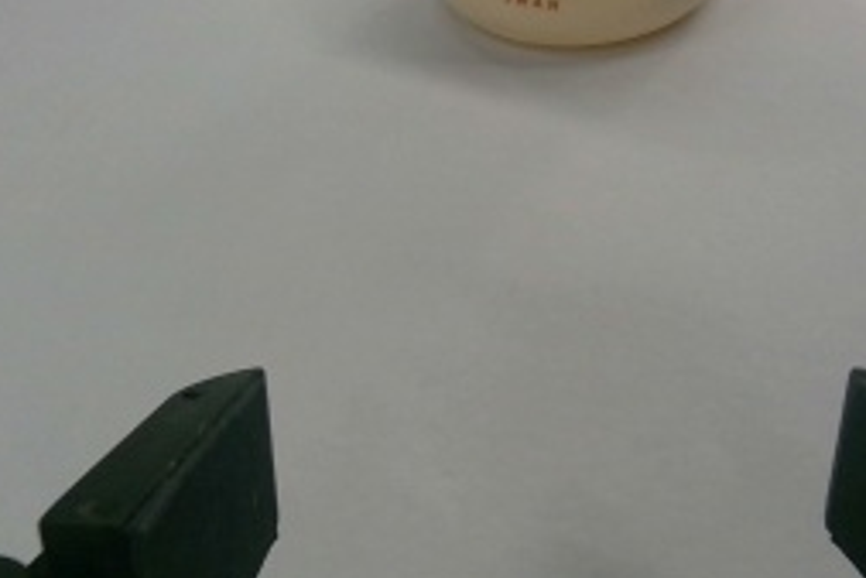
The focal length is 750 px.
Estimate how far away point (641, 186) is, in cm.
20.3
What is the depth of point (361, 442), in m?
0.164
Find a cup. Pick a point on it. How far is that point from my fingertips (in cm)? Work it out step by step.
Where the fingertips would meet: at (540, 422), depth ≈ 11.2 cm
Cup: at (580, 8), depth ≈ 22.5 cm
Ahead = object depth − fingertip depth = 22.5 − 11.2 = 11.3 cm
Right of the fingertips ≈ 2.1 cm
Down from the fingertips ≈ -11.9 cm
Straight-line distance = √(ahead² + right² + down²) = √(11.3² + 2.1² + (-11.9)²) = 16.5 cm
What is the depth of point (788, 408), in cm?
16.1
